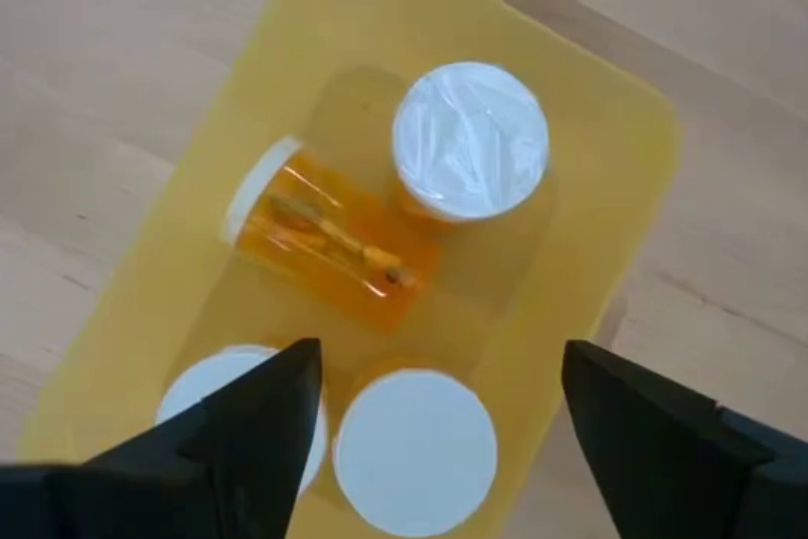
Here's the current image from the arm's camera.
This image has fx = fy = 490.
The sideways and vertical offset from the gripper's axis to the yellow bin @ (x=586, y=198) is 66 mm to the right and 11 mm up.
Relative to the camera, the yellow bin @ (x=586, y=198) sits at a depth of 206 mm.
